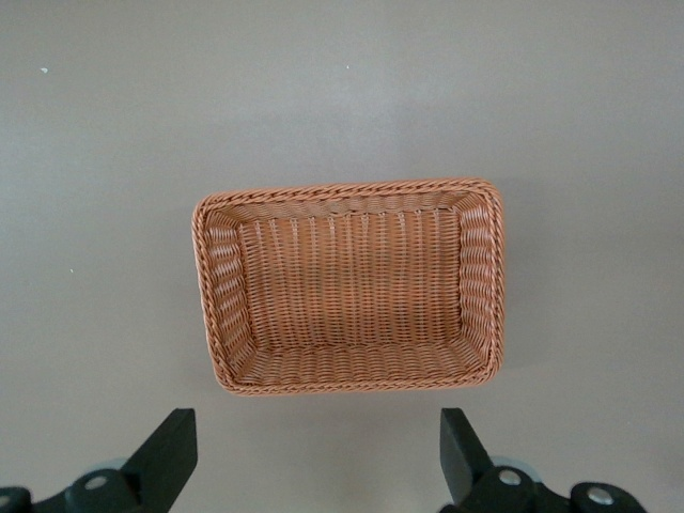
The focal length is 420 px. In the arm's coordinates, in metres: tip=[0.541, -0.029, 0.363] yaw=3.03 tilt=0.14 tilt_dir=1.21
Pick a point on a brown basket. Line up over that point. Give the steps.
Brown basket: pixel (214, 310)
Where the gripper would land: (346, 245)
Gap right in the image ≈ -0.151 m
Gap up in the image ≈ -0.061 m
Image right, in the arm's axes = (cos(yaw), sin(yaw)) = (cos(3.03), sin(3.03)) = (-0.994, 0.111)
Image up, in the arm's axes = (-sin(yaw), cos(yaw)) = (-0.111, -0.994)
Move = gap right × image right + gap up × image up = -0.151 × (-0.994, 0.111) + (-0.061) × (-0.111, -0.994) = (0.157, 0.044) m
Goal = tip + move = (0.541, -0.029) + (0.157, 0.044) = (0.698, 0.015) m
Length of the move = √(0.157² + 0.044²) = 0.163 m
Lined up before moving (within 0.02 m)? 0.163 ≥ 0.02, so no
